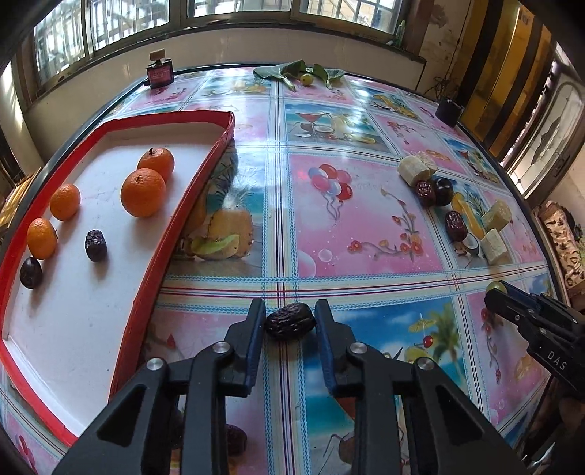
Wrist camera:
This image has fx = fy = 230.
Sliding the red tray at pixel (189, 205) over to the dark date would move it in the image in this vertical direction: down.
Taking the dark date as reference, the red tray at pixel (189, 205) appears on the left side in the photo.
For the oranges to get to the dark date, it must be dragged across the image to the right.
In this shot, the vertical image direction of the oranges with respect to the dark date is up.
